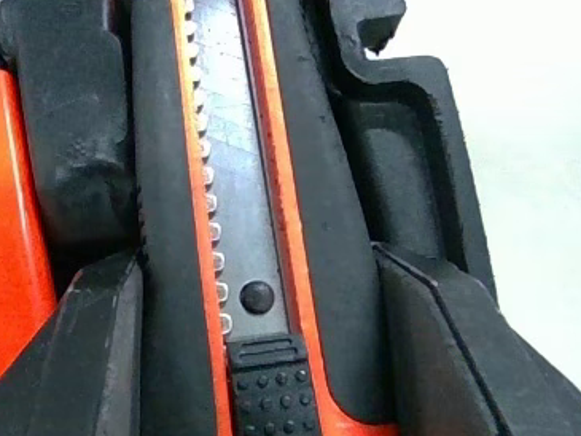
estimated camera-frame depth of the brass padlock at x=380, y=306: brass padlock not visible
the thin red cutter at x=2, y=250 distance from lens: 8.8 centimetres
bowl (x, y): can't see any bowl
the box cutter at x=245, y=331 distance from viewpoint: 9.4 centimetres
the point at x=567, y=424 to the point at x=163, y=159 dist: 6.5 centimetres
